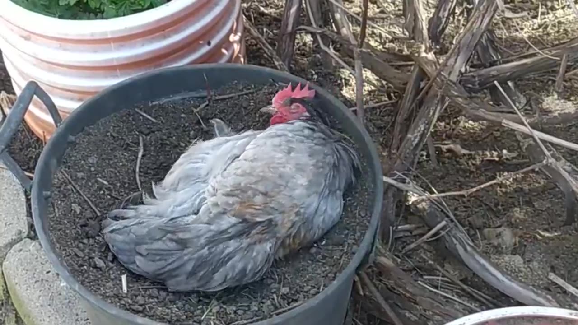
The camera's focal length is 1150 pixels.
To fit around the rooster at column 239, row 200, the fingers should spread 0.17 m.
